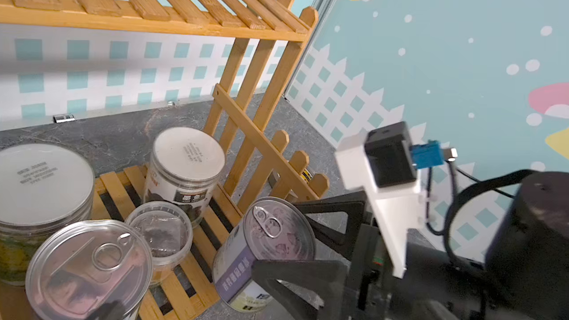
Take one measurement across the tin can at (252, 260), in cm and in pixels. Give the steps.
True span ≈ 10.8 cm
Edge pixels: (219, 295), (300, 213)
Apparent span = √((300 - 219)² + (295 - 213)²) = 115 px
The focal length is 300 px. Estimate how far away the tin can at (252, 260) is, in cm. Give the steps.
Depth = focal length × true span / apparent span = 300 × 10.8 / 115 = 28.2 cm
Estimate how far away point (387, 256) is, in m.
0.211
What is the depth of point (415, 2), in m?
0.631
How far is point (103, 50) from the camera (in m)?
0.475
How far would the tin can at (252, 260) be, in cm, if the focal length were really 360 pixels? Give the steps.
Depth = focal length × true span / apparent span = 360 × 10.8 / 115 = 33.8 cm
